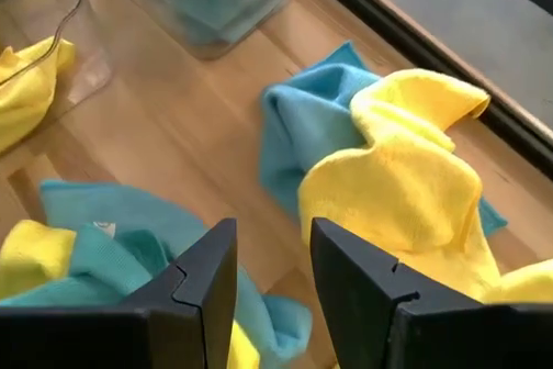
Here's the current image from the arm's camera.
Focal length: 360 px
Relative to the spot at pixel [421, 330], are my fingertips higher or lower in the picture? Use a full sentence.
In the picture, the fingertips appear higher than the spot at pixel [421, 330].
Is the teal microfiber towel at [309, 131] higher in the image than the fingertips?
Yes.
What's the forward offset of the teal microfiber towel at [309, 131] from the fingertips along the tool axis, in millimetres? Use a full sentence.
The approach-axis offset between the TCP and the teal microfiber towel at [309, 131] is 198 millimetres.
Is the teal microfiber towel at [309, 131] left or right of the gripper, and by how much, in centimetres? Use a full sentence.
Compared with the fingertips, the teal microfiber towel at [309, 131] sits off to the side by 4.3 centimetres to the right.
